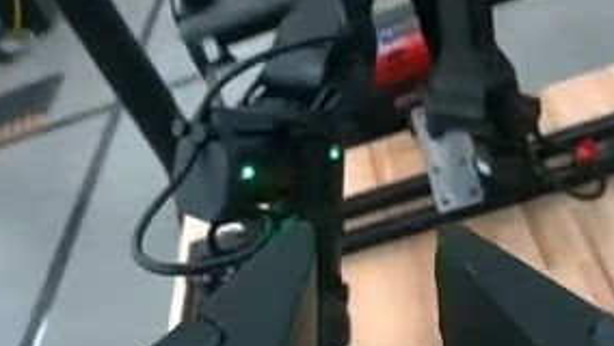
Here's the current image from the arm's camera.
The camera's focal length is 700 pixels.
Which of the spot at (59, 111) and the spot at (582, 14) is at the front, depth-wise? Answer in a sentence.
Answer: The spot at (582, 14) is closer to the camera.
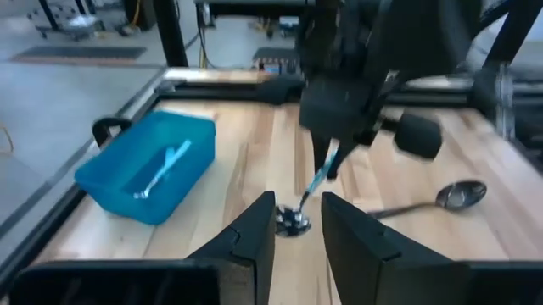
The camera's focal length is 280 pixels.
Which of the spot at (370, 175) and the spot at (140, 21) is at the front, depth-wise? Answer in a sentence.
Answer: The spot at (370, 175) is closer to the camera.
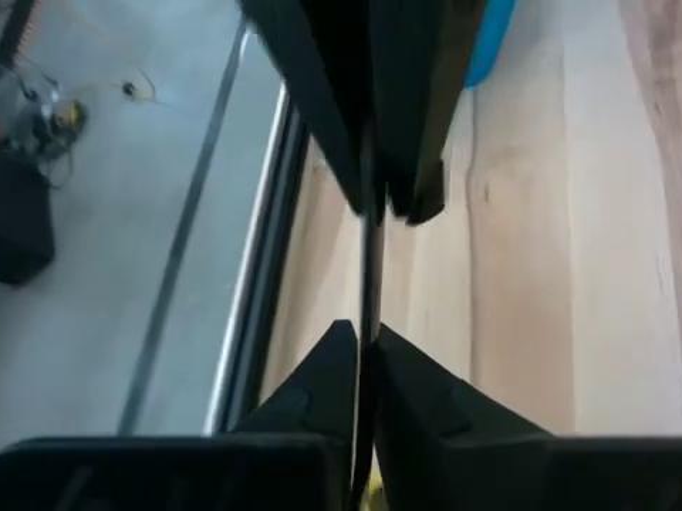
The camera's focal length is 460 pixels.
Which of the spot at (158, 227) and the spot at (669, 188) is at the front, depth-wise? Answer in a sentence.
Answer: The spot at (669, 188) is closer to the camera.
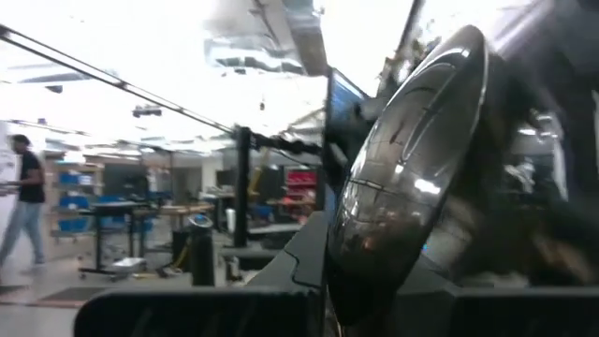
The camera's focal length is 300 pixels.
Which of the spot at (161, 311) and the spot at (51, 145) is at the front, depth-wise? Answer in a sentence.
Answer: The spot at (161, 311) is closer to the camera.
